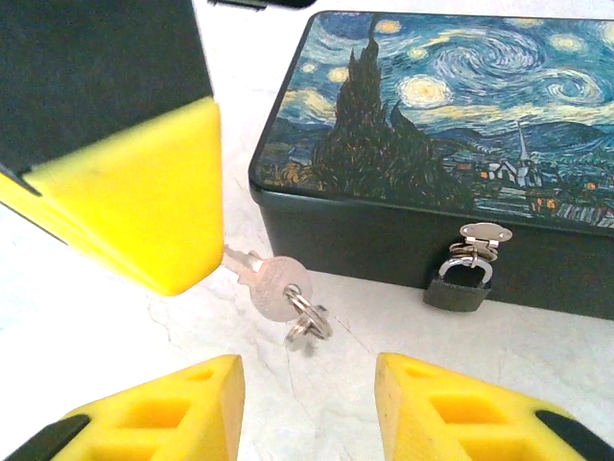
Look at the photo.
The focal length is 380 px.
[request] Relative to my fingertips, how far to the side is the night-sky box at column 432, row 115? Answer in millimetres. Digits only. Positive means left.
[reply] -71
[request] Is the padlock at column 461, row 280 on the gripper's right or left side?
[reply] right
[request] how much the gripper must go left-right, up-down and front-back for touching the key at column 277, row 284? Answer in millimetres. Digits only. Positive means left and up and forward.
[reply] 8, 18, 12
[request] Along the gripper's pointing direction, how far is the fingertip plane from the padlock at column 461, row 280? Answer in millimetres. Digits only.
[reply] 106
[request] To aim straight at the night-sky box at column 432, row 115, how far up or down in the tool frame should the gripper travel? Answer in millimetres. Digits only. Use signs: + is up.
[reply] 38
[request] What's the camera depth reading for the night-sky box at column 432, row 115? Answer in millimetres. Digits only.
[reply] 211
